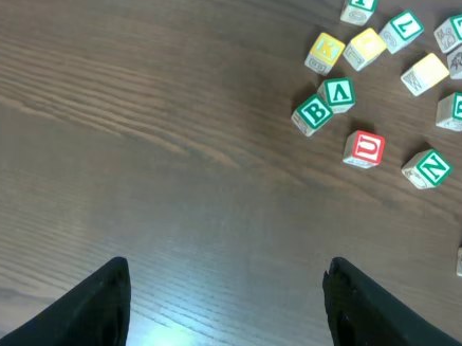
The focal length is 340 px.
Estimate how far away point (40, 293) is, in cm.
36.2
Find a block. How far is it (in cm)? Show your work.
Pixel: (427, 72)
Edge pixels: (416, 64), (433, 86)
Size in the image = sqrt((433 - 416)**2 + (86 - 64)**2) = 28 px
Real size ~ 3.0 cm
Distance = focal length * real size / size in the image = 340 * 3.0 / 28 = 36.4 cm
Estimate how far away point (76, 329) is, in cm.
6.3
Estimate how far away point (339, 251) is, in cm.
36.8
